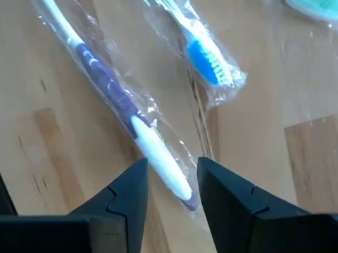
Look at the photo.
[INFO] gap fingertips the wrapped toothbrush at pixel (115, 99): 5.2 centimetres
